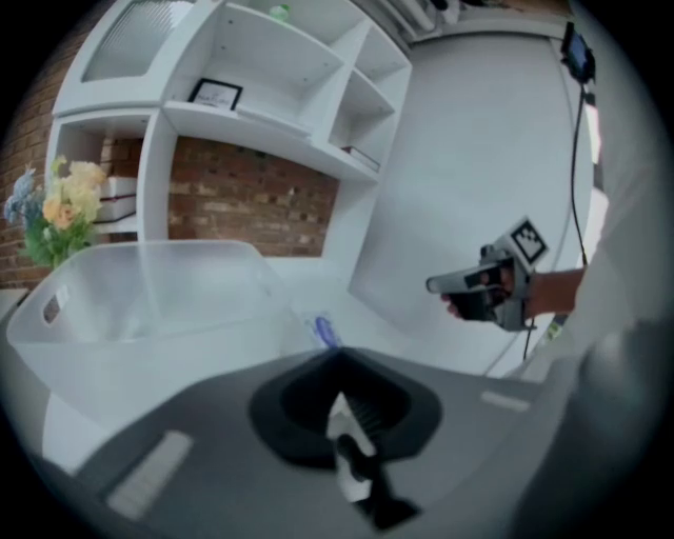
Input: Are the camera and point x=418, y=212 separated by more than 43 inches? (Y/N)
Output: N
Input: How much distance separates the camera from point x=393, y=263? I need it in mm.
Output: 905 millimeters
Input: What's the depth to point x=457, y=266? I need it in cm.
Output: 64.2 centimeters
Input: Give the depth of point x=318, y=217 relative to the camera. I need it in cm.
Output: 82.9 centimeters
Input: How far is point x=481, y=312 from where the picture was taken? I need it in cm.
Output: 20.0 centimeters
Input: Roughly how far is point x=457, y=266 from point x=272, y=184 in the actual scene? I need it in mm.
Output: 915 millimeters
